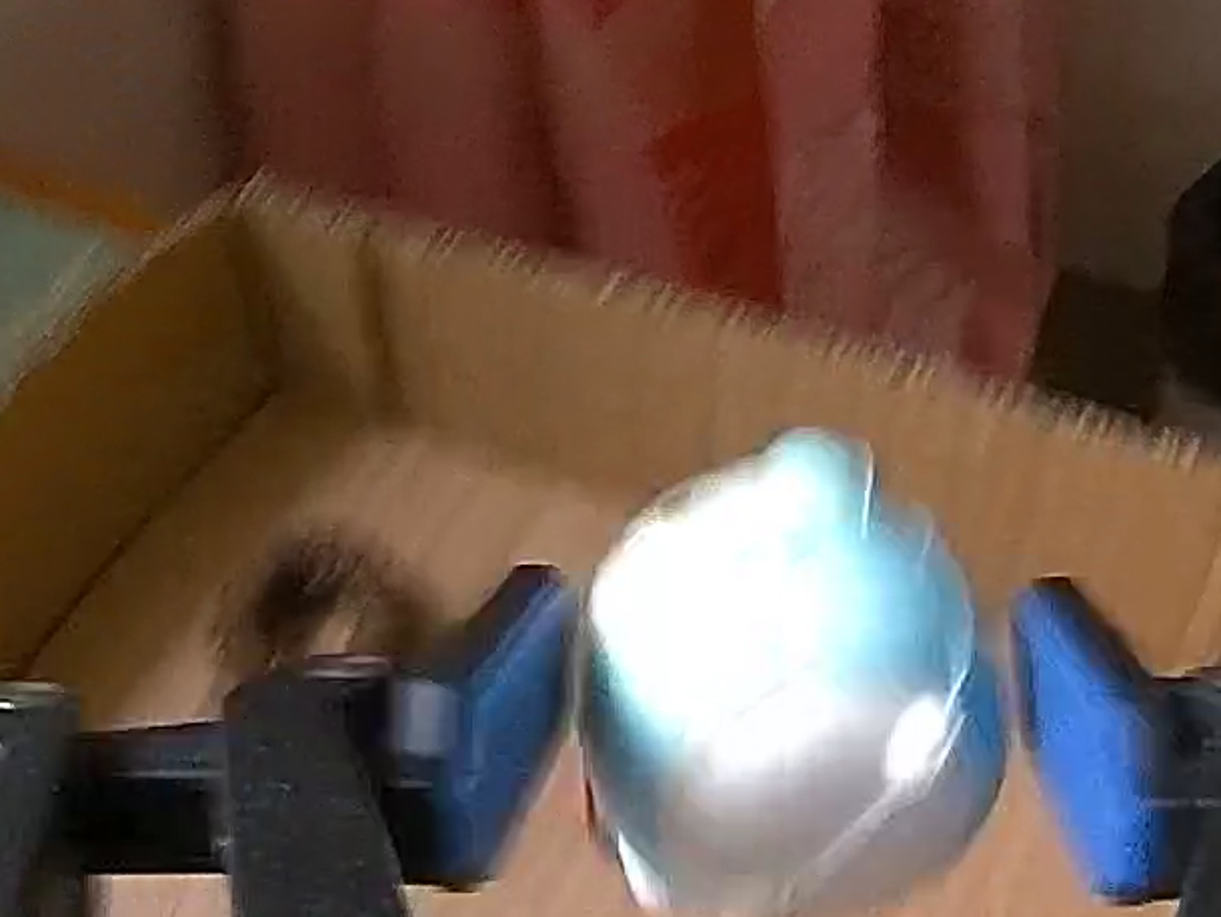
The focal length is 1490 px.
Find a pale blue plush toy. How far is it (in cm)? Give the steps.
Position in the image: (787, 673)
Edges: (580, 732), (980, 632)
Size in pixels = sqrt((980 - 580)**2 + (732 - 632)**2) = 412 px
Physical size ~ 3.4 cm
Distance = focal length * physical size / size in pixels = 1490 * 3.4 / 412 = 12.3 cm
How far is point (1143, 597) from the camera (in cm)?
30.0
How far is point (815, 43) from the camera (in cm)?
65.6
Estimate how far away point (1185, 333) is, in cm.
91.4
